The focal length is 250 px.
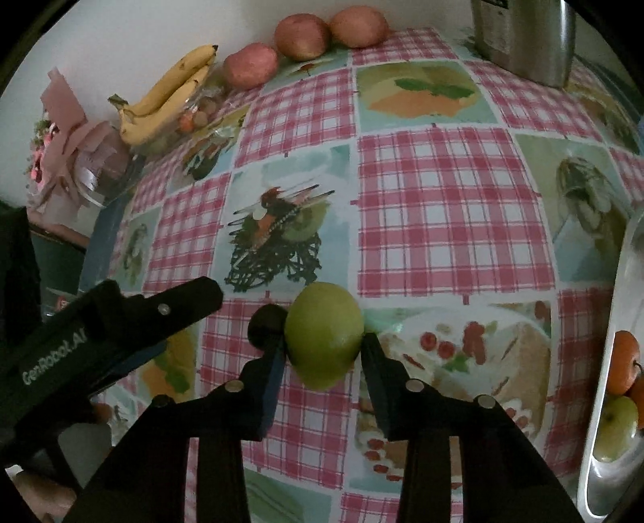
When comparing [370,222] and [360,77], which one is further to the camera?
[360,77]

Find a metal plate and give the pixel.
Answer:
(604, 462)

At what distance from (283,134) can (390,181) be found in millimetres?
120

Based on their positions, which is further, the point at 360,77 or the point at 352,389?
the point at 360,77

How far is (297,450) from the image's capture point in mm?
129

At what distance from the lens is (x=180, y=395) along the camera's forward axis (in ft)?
0.581

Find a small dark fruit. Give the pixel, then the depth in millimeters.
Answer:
[267, 322], 138 millimeters

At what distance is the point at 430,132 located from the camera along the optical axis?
0.484ft

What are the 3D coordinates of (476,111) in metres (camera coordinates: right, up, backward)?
(0.125, 0.133, -0.135)

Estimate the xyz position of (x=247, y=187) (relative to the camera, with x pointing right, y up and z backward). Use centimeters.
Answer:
(-6.5, 8.0, -20.3)

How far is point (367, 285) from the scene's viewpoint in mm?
141

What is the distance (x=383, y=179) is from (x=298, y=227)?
2.63 inches

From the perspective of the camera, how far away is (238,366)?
0.162m

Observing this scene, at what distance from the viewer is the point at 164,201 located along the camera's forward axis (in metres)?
0.264

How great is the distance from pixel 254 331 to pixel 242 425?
8.2 centimetres

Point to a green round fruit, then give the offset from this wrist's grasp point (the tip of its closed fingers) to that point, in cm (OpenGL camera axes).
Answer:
(324, 345), offset (0.0, 0.5, 2.0)

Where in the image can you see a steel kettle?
[523,36]

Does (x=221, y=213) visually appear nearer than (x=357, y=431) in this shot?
No

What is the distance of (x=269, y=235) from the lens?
0.179 meters

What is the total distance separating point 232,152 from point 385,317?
8.78 inches

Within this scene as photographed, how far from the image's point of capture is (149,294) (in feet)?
0.749
